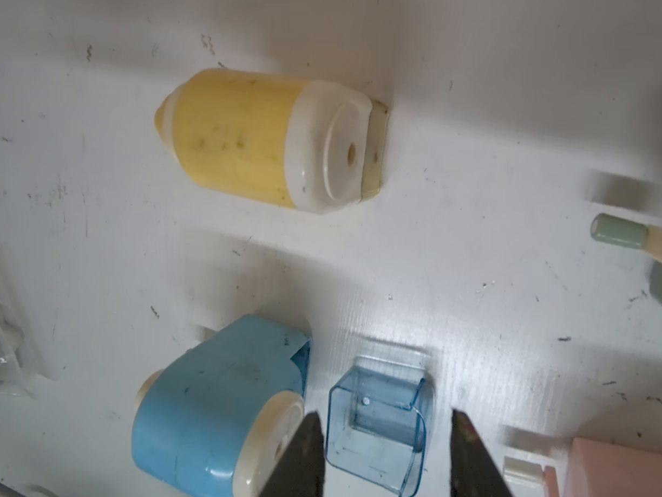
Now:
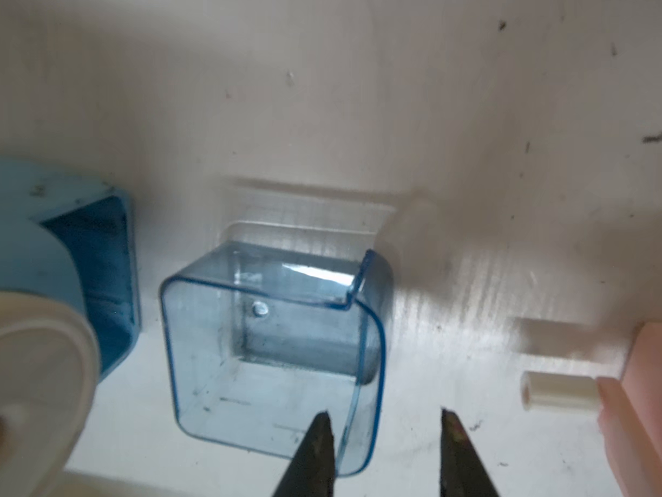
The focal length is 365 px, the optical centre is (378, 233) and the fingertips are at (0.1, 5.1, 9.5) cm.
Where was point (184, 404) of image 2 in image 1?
[328, 448]
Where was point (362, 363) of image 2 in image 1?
[416, 439]
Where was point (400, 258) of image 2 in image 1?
[438, 383]
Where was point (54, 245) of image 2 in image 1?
[296, 368]
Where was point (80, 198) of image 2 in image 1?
[298, 346]
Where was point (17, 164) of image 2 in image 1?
[271, 324]
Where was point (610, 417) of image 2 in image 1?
[545, 490]
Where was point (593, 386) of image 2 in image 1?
[541, 470]
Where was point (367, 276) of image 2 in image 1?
[421, 392]
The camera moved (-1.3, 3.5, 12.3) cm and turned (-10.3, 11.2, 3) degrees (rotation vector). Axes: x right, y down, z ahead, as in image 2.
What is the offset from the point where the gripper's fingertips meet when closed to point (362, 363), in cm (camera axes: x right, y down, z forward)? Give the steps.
Same point in image 1: (416, 439)
Lens distortion: small, but non-square pixels can throw off triangulation
Estimated depth ~ 12.5 cm
Right of the camera ~ -0.5 cm
Down from the camera ~ 4.2 cm
Offset = (right, down, depth) - fingertips = (-0.5, 4.2, 12.5) - (0.1, 5.1, 9.5) = (-0.6, -0.9, 3.0) cm
Would closing now pinch that exact spot? no
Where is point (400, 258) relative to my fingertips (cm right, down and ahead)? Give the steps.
Same point in image 1: (438, 383)
Lens distortion: small, but non-square pixels can throw off triangulation
Estimated depth ~ 11.3 cm
Right of the camera = (x - centre x) * depth / focal length = (400 - 378) * 11.3 / 365 = 0.7 cm
Down from the camera = (y - centre y) * depth / focal length = (258 - 233) * 11.3 / 365 = 0.8 cm
Offset = (right, down, depth) - fingertips = (0.7, 0.8, 11.3) - (0.1, 5.1, 9.5) = (0.6, -4.3, 1.8) cm
Would closing now pinch that exact spot? no
